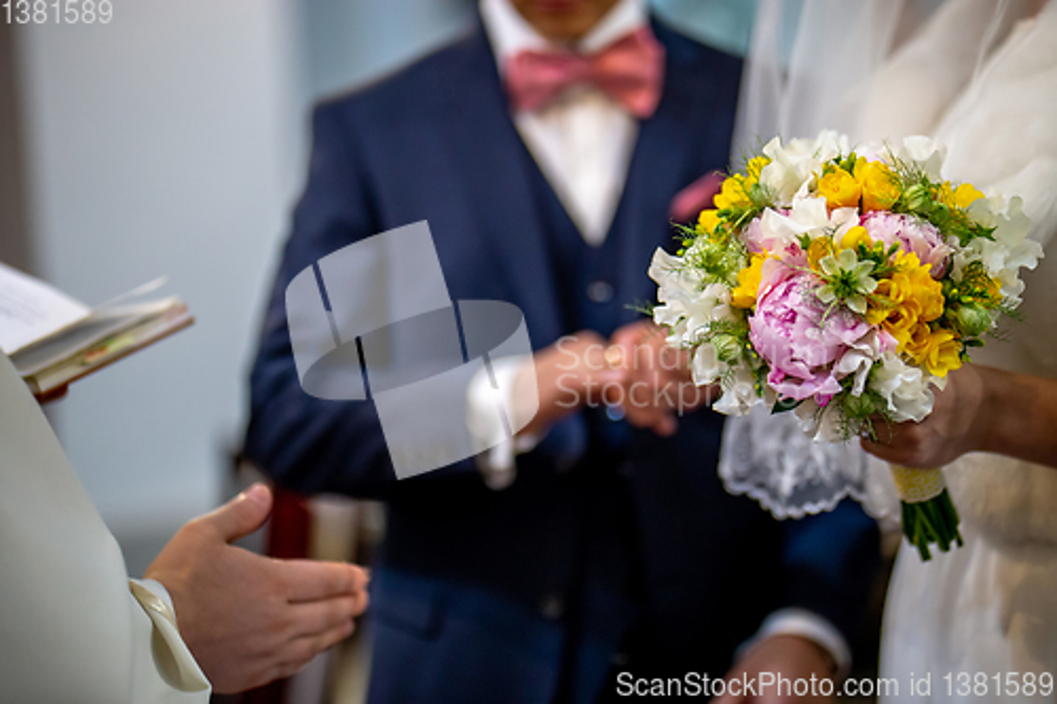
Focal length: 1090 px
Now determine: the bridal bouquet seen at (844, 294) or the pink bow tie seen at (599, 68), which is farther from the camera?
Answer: the pink bow tie
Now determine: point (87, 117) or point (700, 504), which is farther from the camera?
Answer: point (87, 117)
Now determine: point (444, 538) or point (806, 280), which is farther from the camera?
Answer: point (444, 538)
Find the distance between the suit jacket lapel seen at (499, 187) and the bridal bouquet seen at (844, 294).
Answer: 39.1 cm
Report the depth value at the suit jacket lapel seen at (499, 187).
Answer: 88.1 cm
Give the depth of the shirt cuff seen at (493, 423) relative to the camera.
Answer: 86.7 cm
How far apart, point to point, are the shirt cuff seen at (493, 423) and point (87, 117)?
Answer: 58.6 cm
